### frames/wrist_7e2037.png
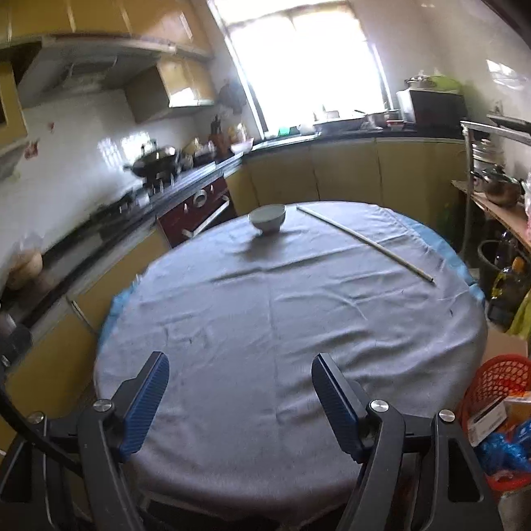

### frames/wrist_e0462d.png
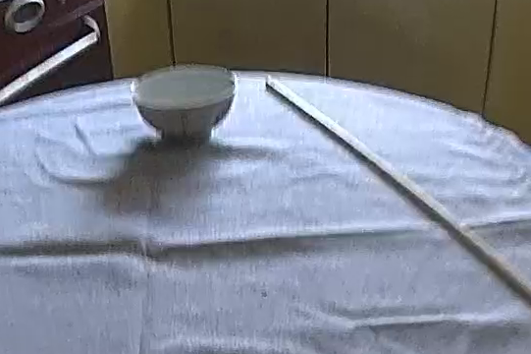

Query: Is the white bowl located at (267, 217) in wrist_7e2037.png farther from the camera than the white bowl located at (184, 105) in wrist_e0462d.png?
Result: Yes.
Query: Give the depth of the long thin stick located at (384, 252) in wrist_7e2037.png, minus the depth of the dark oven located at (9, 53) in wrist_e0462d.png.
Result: -0.445 m.
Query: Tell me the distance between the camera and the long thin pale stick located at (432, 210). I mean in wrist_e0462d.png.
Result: 0.513 m.
